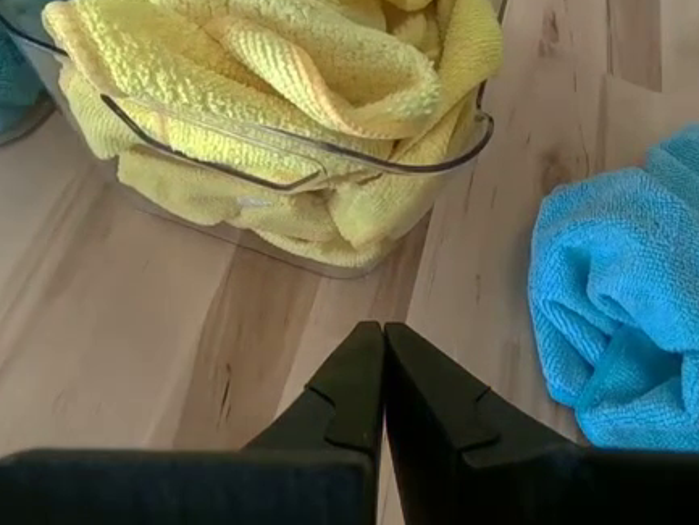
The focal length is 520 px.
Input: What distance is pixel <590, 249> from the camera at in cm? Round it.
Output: 23cm.
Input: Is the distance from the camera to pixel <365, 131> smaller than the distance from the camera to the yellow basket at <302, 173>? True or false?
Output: True.
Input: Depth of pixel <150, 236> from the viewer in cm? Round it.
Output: 24cm.
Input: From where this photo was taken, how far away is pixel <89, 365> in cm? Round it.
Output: 21cm.
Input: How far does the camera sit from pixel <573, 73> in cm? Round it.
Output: 33cm.
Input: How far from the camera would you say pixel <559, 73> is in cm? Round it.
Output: 33cm.
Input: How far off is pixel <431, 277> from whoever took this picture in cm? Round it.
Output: 25cm.
